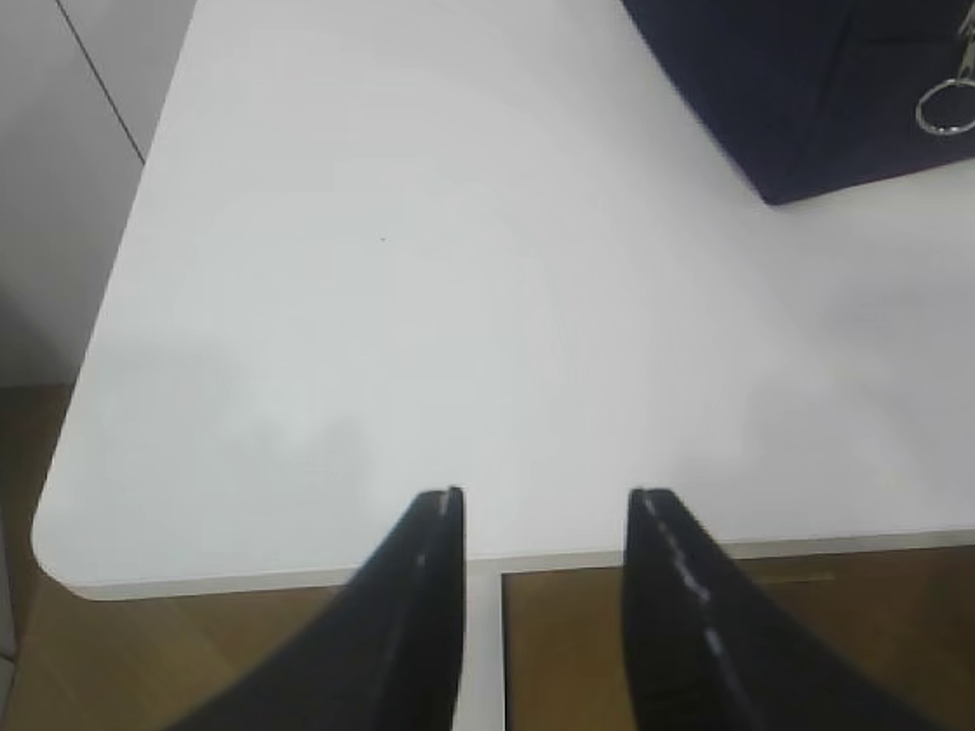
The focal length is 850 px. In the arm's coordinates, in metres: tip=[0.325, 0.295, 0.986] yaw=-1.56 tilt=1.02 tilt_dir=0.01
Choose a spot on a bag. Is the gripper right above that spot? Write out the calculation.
Bag: pixel (808, 58)
Going straight down, the gripper lands: below the picture
Gap right in the picture ≈ 0.113 m
Gap up in the picture ≈ 0.266 m
Picture right, in the arm's axes = (cos(yaw), sin(yaw)) = (cos(-1.56), sin(-1.56)) = (0.011, -1.000)
Picture up, in the arm's axes = (-sin(yaw), cos(yaw)) = (1.000, 0.011)
Move = gap right × picture right + gap up × picture up = 0.113 × (0.011, -1.000) + 0.266 × (1.000, 0.011) = (0.267, -0.110) m
Goal = tip + move = (0.325, 0.295) + (0.267, -0.110) = (0.592, 0.185) m
Distance to move = √(0.267² + (-0.110)²) = 0.289 m
Lined up (within 0.02 m)? 0.289 ≥ 0.02, so no
